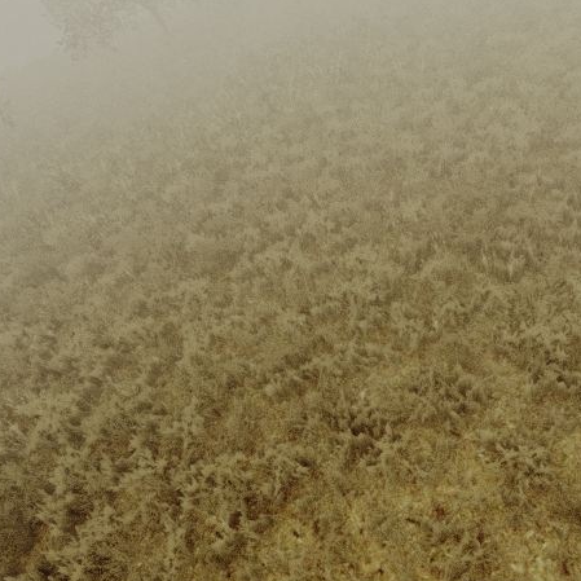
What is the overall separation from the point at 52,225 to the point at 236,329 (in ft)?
21.9

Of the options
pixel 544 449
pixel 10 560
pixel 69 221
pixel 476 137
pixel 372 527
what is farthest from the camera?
pixel 69 221

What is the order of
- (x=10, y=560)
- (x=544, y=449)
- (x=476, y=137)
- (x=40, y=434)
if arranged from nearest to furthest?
(x=544, y=449)
(x=10, y=560)
(x=40, y=434)
(x=476, y=137)

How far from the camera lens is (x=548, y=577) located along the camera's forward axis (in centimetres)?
324

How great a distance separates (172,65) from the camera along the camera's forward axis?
17.6m

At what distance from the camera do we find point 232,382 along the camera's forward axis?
19.0ft

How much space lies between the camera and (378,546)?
386 cm

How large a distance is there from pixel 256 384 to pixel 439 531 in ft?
9.00

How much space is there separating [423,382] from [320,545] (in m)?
1.94

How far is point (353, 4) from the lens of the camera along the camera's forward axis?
53.4ft

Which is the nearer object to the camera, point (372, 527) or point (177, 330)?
point (372, 527)

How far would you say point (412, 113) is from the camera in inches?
344

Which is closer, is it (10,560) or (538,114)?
(10,560)

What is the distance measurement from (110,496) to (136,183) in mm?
7649

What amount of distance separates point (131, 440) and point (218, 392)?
1122 millimetres

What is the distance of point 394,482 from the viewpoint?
402 cm

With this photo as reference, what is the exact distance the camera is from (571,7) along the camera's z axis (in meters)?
10.6

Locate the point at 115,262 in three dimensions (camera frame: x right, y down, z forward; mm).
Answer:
(-3304, -560, 8453)

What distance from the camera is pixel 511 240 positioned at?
5.56 m

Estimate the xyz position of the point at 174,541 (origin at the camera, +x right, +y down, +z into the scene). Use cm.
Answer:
(-107, 237, 411)

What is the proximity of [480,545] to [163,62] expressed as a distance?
21673mm

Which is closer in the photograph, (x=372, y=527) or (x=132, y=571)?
(x=372, y=527)

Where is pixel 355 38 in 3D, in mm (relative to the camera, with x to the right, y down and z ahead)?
(2055, -7830, 12541)
